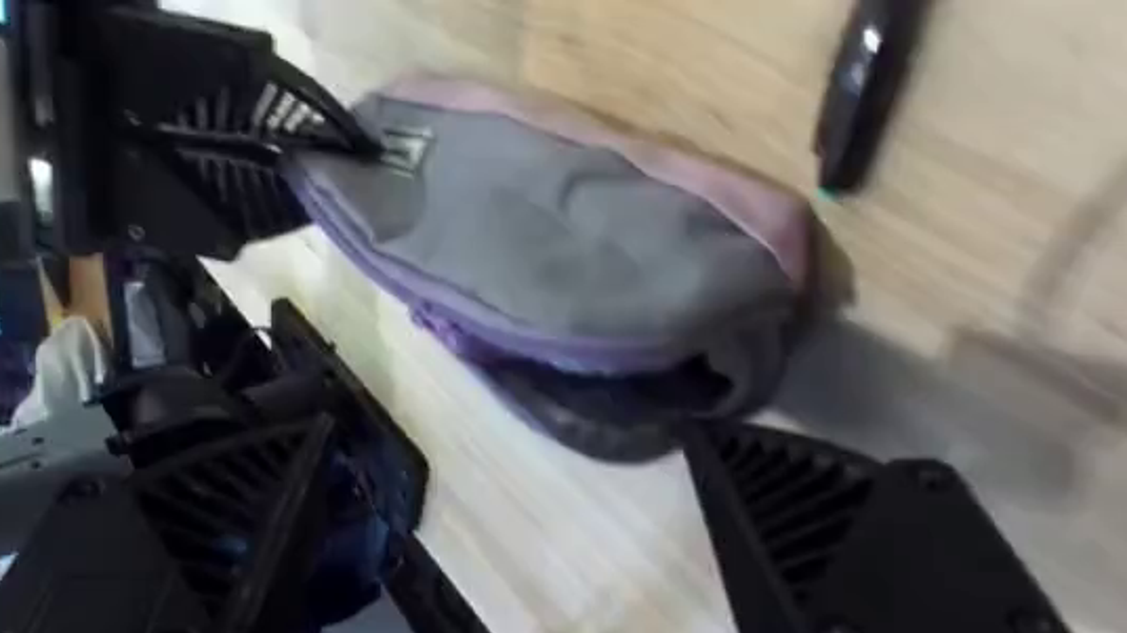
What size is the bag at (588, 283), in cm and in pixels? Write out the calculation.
Actual span ≈ 19.3 cm
Edges: (287, 169), (784, 358)
Apparent span = sqrt((784 - 287)^2 + (358 - 169)^2) = 532 px
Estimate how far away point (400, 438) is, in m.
0.488
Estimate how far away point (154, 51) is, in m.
0.279
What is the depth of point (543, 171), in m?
0.251
